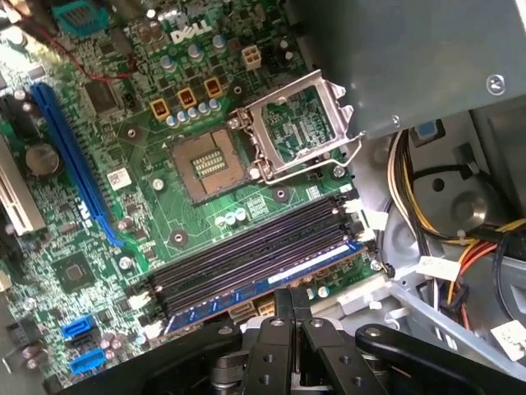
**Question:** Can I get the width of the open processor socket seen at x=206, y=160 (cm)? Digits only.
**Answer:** 4.0

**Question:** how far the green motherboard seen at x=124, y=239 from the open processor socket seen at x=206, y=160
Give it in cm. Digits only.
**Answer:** 7.5

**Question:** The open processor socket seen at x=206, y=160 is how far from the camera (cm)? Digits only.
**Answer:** 21.7

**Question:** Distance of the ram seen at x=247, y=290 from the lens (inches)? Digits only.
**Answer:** 8.1

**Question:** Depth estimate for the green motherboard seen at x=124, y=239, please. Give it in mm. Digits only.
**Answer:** 215

